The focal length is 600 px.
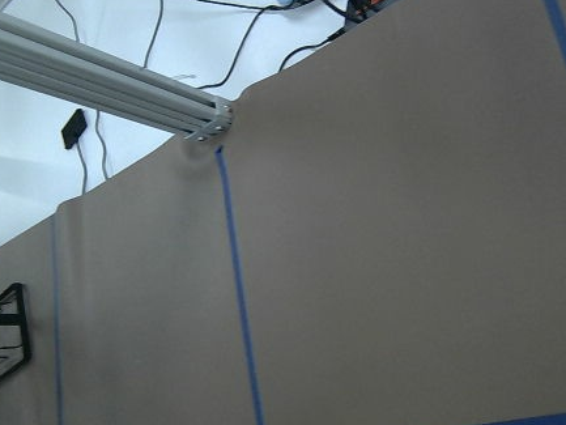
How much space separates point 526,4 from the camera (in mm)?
496

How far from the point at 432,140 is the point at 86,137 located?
31.72 inches

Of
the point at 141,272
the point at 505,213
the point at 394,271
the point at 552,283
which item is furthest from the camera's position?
the point at 141,272

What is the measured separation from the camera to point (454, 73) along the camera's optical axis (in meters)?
0.533

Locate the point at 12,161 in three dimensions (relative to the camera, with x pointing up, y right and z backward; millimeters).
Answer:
(113, -597, -1364)

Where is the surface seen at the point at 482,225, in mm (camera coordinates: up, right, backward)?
(-11, 167, -495)

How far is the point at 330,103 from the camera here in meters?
0.626

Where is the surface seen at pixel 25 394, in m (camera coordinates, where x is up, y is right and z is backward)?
(-0.283, -0.400, -0.964)

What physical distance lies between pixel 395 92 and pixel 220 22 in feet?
1.504

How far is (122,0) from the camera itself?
1.144m

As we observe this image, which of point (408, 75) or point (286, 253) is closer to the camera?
point (408, 75)

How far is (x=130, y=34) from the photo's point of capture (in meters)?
1.110

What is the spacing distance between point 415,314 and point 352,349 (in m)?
0.075

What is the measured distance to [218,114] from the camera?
2.303 ft

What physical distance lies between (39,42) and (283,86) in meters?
0.252

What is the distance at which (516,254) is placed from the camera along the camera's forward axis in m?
0.472

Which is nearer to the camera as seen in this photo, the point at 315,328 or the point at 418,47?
the point at 418,47

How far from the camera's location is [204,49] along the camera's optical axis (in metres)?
0.956

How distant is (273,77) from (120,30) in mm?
563

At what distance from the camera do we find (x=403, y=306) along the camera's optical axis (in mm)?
535

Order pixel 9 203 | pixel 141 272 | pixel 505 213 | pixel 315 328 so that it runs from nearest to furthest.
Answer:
pixel 505 213 → pixel 315 328 → pixel 141 272 → pixel 9 203

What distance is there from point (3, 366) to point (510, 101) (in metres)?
0.906

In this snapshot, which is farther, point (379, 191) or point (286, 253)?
point (286, 253)
